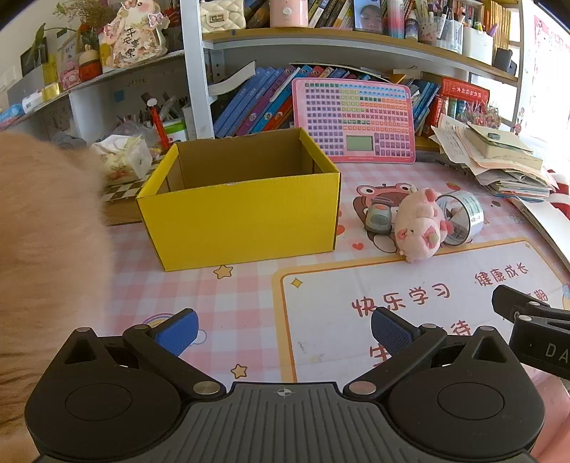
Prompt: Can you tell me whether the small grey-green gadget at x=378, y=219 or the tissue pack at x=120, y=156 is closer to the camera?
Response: small grey-green gadget

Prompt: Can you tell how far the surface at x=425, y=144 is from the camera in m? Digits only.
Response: 0.644

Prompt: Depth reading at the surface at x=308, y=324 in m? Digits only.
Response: 0.277

